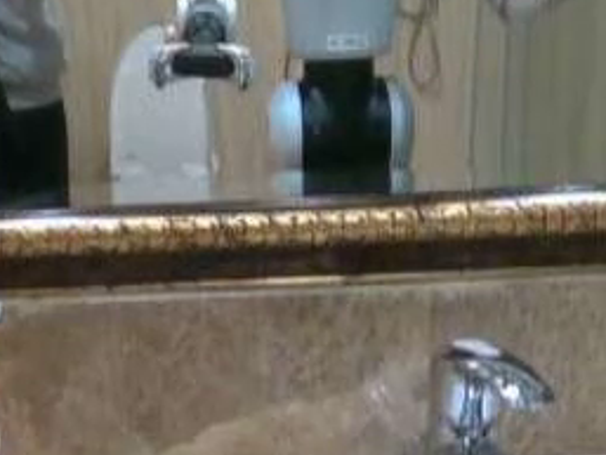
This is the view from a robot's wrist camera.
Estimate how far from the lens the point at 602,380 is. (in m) 0.563
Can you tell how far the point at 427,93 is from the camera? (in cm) 247.9
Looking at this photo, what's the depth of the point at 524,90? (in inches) 99.9
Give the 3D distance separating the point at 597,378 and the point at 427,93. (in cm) 196.4
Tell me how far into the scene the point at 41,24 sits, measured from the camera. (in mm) 1371
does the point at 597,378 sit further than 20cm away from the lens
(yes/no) Yes
